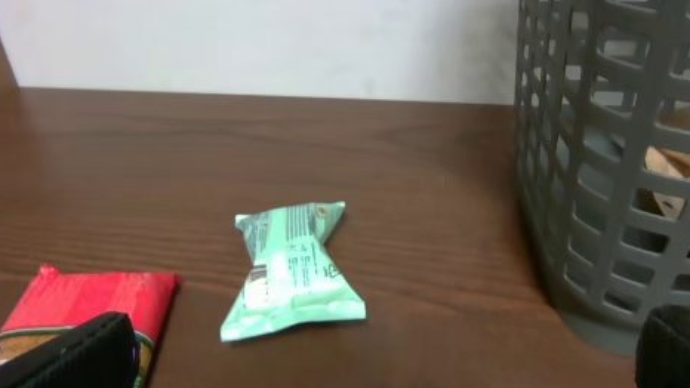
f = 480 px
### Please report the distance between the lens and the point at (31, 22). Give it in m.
0.649 m

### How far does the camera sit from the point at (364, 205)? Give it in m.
0.437 m

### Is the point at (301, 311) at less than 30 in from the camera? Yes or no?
yes

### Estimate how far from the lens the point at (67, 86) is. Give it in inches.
27.5 in

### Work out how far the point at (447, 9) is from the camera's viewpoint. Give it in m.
0.556 m

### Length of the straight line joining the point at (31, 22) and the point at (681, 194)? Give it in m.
0.759 m

